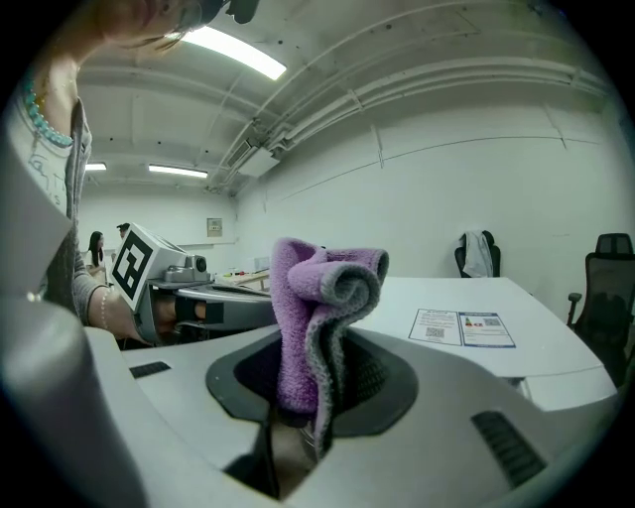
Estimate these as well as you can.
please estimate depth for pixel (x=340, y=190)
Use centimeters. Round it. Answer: It's roughly 208 cm from the lens.
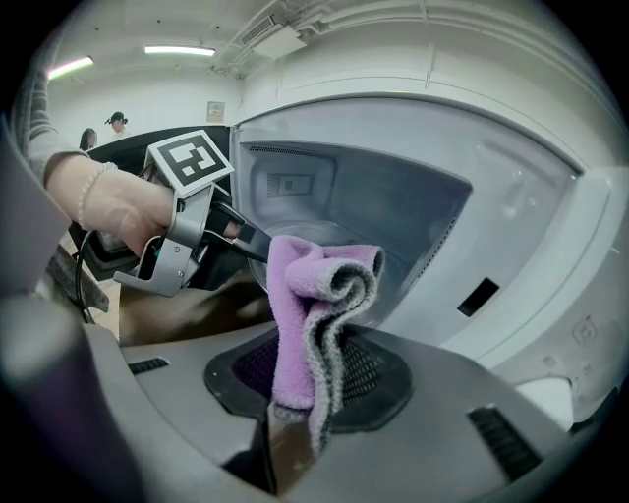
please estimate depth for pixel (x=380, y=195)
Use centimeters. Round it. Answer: It's roughly 32 cm from the lens.
